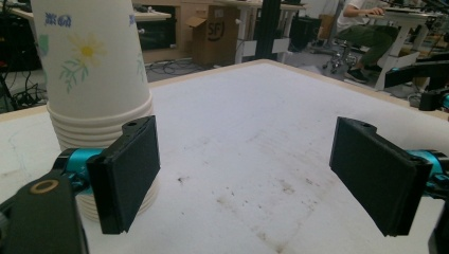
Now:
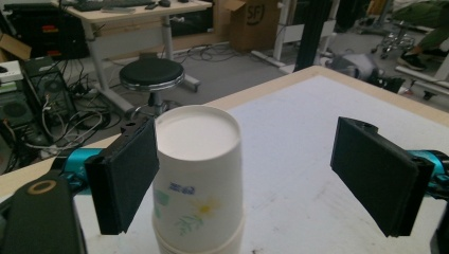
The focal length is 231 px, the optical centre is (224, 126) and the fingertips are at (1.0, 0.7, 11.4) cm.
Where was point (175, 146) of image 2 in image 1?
out of view
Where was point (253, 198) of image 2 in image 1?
[186, 141]
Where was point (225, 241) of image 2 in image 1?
[124, 110]
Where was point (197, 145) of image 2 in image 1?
out of view
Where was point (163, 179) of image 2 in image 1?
[37, 13]
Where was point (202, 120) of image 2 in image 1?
out of view
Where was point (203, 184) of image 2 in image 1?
[81, 15]
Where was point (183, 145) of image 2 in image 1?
out of view
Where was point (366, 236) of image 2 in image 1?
[292, 164]
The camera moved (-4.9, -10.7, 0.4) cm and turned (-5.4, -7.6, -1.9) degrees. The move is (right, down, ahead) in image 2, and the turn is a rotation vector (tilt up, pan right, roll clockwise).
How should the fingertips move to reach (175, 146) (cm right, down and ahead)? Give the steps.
Match in image 1: out of view, so can't triangulate
Depth ≈ 12.2 cm
Right of the camera = (x - centre x) × depth / focal length = (175 - 224) × 12.2 / 231 = -2.6 cm
Down from the camera = (y - centre y) × depth / focal length = (146 - 126) × 12.2 / 231 = 1.1 cm
From the fingertips = (right, down, depth) - fingertips = (-2.6, 1.1, 12.2) - (1.0, 0.7, 11.4) = (-3.6, 0.4, 0.8) cm
Would closing now pinch that exact spot? maybe
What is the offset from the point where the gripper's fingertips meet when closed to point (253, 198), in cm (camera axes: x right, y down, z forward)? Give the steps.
Match in image 1: (186, 141)
Lens distortion: small
Corrected for the turn = (186, 141) rotated by (5.4, 7.6, 1.9) degrees = (217, 118)
Parallax in y = 118 - 198 = -80 px
Pixels from centre = 118 - 126 = -8 px
Depth = (focal length × move down - pixels from centre × move ahead) / parallax = (231 × (-10.7) - (-8) × 0.4) / (-80) = (-2471.7 - (-3.2)) / (-80) = -2468.5 / (-80) = 30.9 cm
Right of the camera = (x - centre x) × depth / focal length = (253 - 224) × 30.9 / 231 = 3.9 cm
Down from the camera = (y - centre y) × depth / focal length = (198 - 126) × 30.9 / 231 = 9.6 cm
From the fingertips = (right, down, depth) - fingertips = (3.9, 9.6, 30.9) - (1.0, 0.7, 11.4) = (2.9, 8.9, 19.5) cm
Would closing now pinch that exact spot? no
